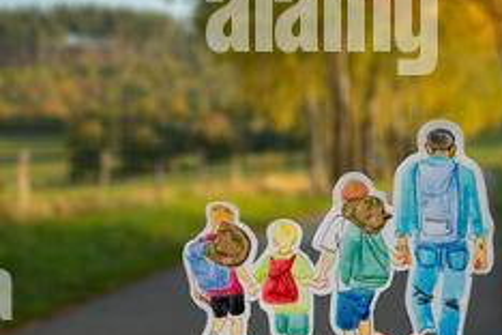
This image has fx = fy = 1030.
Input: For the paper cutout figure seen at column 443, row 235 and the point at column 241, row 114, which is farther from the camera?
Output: The point at column 241, row 114
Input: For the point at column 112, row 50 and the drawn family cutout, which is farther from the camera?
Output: The point at column 112, row 50
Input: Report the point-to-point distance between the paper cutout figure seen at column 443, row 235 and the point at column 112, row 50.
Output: Approx. 260 mm
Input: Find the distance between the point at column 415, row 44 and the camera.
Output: Approx. 660 mm
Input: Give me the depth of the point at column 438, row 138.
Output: Approx. 585 mm
